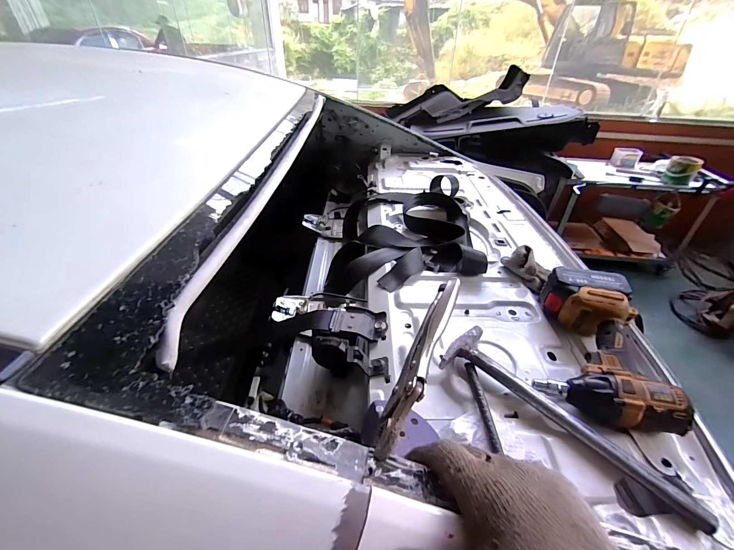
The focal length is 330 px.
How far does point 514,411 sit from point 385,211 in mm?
599

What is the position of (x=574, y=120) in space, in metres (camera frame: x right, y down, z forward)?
(1.425, -1.064, 2.257)

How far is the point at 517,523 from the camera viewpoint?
0.186 meters

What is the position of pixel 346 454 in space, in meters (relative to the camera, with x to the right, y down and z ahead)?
(-0.014, 0.122, 0.223)

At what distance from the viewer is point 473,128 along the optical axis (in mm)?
2260

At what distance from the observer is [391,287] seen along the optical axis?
2.037 feet

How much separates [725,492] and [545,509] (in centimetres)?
33.8

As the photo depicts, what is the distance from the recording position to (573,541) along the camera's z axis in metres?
0.184

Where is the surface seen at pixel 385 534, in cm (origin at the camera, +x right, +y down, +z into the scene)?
(1.1, 15.1, 19.2)

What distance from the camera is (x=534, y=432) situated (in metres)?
0.396

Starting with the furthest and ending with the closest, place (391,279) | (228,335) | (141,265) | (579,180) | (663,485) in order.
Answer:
(579,180)
(228,335)
(391,279)
(663,485)
(141,265)

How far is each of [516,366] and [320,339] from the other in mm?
300

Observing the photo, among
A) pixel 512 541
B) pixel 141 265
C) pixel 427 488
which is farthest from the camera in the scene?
pixel 141 265

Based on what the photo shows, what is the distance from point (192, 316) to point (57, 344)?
3.563 ft

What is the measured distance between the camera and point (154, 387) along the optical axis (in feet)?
0.666

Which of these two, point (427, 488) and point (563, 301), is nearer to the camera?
point (427, 488)

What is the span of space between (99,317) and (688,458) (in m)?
0.611

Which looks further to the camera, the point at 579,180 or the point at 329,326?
the point at 579,180

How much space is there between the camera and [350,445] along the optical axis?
0.227 m

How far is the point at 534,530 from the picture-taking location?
0.184m

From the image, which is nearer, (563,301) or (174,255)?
(174,255)

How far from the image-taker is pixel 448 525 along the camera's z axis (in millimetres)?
206

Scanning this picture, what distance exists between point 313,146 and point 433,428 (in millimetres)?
1164
